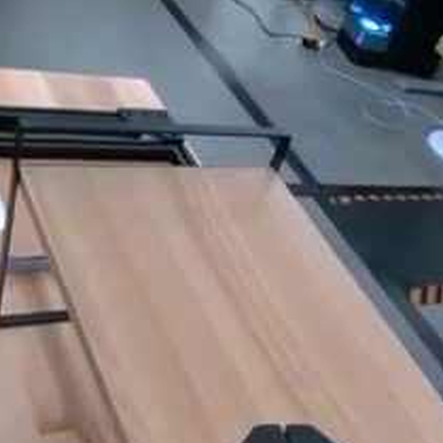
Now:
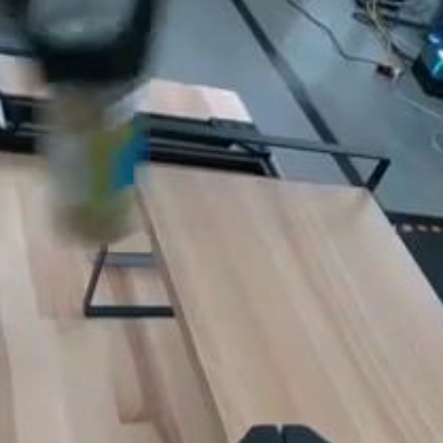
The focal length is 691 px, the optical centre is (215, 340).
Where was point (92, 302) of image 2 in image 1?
[2, 311]
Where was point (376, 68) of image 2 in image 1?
[301, 43]
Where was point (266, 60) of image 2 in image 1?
[190, 44]
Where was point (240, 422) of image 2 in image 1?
[140, 425]
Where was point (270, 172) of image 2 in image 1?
[184, 159]
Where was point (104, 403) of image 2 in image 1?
[23, 416]
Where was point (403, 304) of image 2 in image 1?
[314, 284]
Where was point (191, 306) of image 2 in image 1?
[87, 310]
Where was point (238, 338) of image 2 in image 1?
[138, 338]
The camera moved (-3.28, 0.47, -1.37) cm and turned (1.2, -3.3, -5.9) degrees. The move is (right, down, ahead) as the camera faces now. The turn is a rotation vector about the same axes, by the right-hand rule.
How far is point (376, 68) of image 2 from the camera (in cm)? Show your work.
In image 1: (301, 43)
Lens distortion: small
Corrected for the turn = (301, 43) rotated by (-1.2, 3.3, 5.9) degrees = (370, 70)
Parallax in x = 370 - 376 = -6 px, too small to triangulate
Depth by eye ~ 336.5 cm
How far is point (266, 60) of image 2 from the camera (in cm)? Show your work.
In image 1: (190, 44)
Lens distortion: small
Corrected for the turn = (190, 44) rotated by (-1.2, 3.3, 5.9) degrees = (259, 62)
Parallax in x = 259 - 266 = -7 px, too small to triangulate
Depth by eye ~ 300.0 cm
